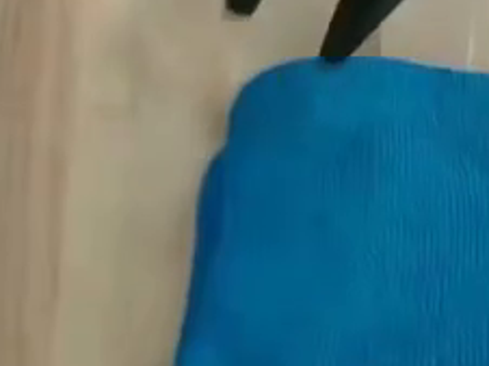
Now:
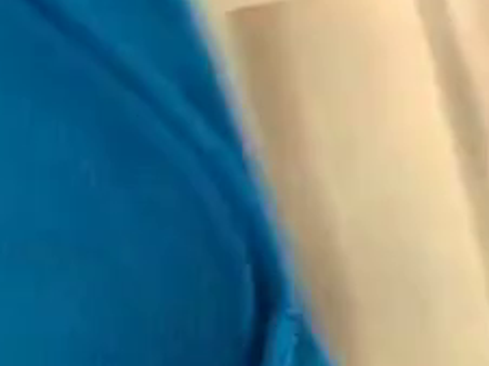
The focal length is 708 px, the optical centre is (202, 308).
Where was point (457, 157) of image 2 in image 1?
out of view
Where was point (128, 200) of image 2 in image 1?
out of view
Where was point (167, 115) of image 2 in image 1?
out of view
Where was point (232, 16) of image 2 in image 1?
out of view
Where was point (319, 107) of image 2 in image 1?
out of view
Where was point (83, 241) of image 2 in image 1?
out of view
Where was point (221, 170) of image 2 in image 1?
out of view
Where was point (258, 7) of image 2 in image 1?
out of view
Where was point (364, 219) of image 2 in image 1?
out of view
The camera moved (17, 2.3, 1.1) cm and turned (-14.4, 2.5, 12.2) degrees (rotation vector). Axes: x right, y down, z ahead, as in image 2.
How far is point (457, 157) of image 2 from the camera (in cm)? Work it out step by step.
Same point in image 1: out of view, so can't triangulate
Depth by eye ~ 15.5 cm
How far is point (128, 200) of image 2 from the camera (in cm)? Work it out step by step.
Same point in image 1: out of view, so can't triangulate
Depth by eye ~ 13.9 cm
